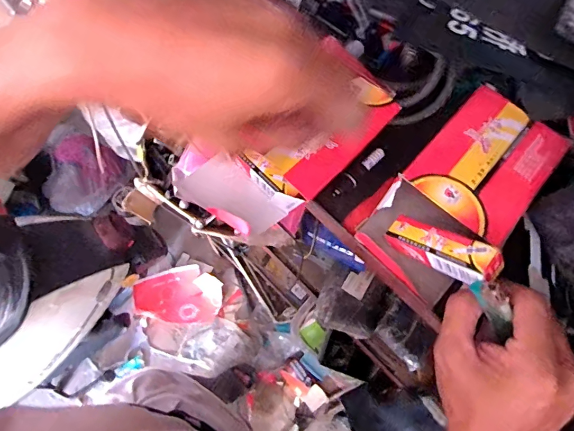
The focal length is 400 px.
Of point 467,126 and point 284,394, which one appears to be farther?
point 284,394

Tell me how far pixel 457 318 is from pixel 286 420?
4.152 ft

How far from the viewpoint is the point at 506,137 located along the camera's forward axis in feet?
1.105

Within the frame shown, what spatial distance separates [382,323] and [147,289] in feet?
3.590

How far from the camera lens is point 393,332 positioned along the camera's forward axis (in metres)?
0.605

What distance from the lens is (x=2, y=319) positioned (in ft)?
2.769

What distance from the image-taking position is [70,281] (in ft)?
3.291

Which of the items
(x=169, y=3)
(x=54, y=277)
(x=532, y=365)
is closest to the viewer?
(x=169, y=3)

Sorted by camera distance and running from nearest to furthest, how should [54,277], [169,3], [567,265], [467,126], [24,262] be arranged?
[169,3] < [567,265] < [467,126] < [24,262] < [54,277]

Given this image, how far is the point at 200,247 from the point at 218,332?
347 mm

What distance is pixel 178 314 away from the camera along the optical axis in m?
1.512

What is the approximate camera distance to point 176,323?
150.4 centimetres

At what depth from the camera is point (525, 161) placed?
33.0cm

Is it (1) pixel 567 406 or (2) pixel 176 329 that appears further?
(2) pixel 176 329

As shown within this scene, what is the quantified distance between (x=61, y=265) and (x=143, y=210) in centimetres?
54.8

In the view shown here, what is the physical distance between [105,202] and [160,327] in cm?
54.1

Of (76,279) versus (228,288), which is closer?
(76,279)

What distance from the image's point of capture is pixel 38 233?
1048mm

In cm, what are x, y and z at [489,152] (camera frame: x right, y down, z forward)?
(16.6, -5.1, 33.1)

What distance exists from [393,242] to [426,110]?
139mm

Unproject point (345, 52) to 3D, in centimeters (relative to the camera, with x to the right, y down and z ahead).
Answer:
(5.5, -15.2, 37.6)

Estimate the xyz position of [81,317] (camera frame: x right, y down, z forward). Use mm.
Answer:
(-531, 263, 1043)

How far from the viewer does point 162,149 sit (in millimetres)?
650
